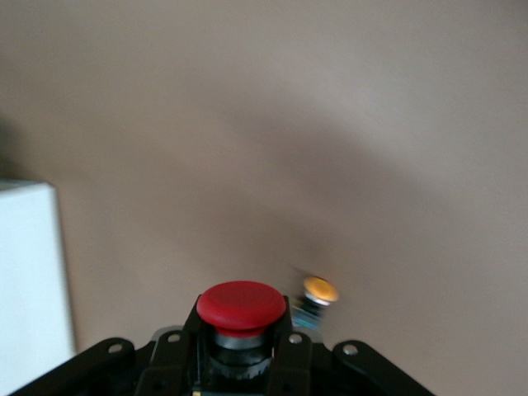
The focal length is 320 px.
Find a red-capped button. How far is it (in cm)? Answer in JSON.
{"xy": [241, 308], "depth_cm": 13.1}
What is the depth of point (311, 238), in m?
0.437
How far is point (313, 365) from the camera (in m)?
0.106
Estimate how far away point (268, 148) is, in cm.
41.9
